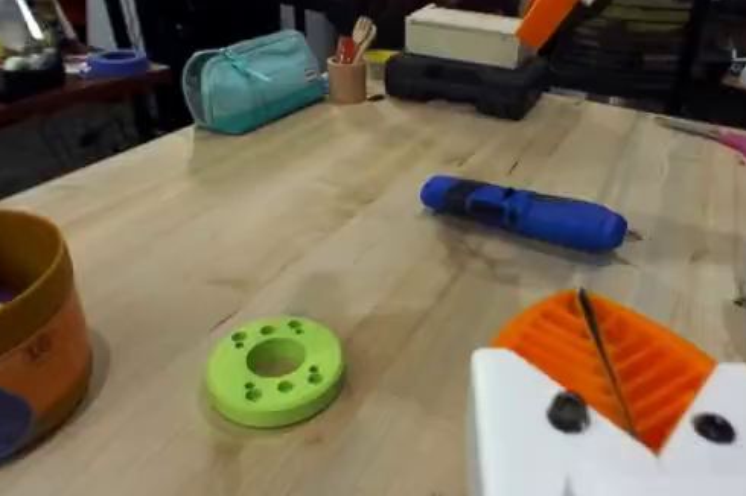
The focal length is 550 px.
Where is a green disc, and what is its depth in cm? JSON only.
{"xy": [276, 361], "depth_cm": 38.1}
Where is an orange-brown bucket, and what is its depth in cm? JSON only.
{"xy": [26, 341], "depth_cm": 28.8}
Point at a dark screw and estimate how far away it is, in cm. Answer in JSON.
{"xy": [567, 413], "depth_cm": 11.0}
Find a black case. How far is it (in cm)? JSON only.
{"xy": [503, 90], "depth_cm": 82.5}
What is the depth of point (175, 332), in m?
0.406
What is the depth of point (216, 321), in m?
0.418
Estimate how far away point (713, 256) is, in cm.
54.7
